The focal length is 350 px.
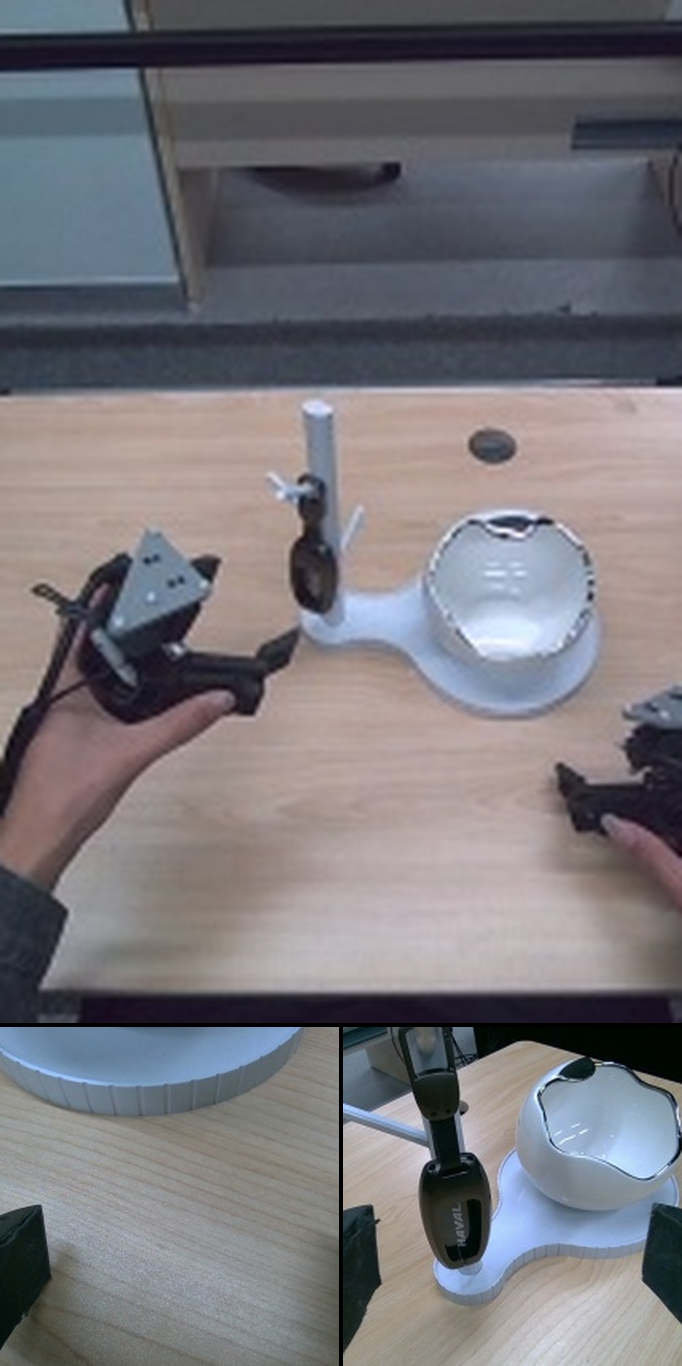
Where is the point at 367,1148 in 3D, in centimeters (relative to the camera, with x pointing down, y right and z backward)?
(-5.9, -17.8, -40.9)

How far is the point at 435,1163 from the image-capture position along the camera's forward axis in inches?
7.01

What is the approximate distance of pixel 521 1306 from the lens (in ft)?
0.864

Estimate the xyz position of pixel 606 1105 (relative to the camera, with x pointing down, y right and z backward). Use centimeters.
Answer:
(-8.6, 8.7, -34.0)

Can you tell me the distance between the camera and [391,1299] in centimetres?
26.4

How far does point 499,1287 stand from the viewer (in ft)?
0.880

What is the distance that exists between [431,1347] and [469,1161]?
0.468 feet

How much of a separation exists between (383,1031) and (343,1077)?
2.220ft

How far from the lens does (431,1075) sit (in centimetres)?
14.6

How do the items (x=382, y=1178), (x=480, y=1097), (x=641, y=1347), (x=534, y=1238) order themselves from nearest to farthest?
(x=641, y=1347), (x=534, y=1238), (x=382, y=1178), (x=480, y=1097)

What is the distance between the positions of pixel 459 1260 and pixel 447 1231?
0.030m

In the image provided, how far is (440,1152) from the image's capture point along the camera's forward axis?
0.173 metres

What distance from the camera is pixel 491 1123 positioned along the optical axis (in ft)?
1.460

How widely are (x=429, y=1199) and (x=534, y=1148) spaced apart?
111mm

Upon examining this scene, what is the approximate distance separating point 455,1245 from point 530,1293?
89mm

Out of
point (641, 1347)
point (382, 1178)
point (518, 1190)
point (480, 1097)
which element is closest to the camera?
point (641, 1347)

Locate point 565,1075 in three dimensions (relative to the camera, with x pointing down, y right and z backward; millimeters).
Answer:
(-94, 40, -277)

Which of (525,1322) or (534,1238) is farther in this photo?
(534,1238)

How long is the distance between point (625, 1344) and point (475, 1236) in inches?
5.14

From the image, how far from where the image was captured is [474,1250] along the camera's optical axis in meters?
0.221

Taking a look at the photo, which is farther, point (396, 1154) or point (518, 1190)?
point (396, 1154)

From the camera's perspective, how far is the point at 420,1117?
0.460 m

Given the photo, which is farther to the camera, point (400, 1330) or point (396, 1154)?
point (396, 1154)
